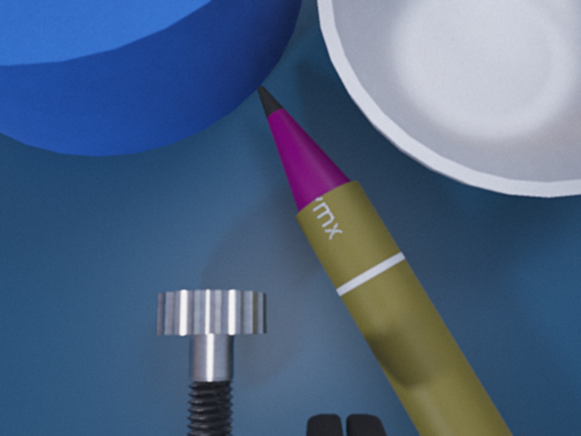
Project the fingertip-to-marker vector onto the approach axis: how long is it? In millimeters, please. 14
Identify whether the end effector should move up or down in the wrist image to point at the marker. up
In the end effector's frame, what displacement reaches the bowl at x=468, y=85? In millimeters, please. right 36, up 66 and forward 49
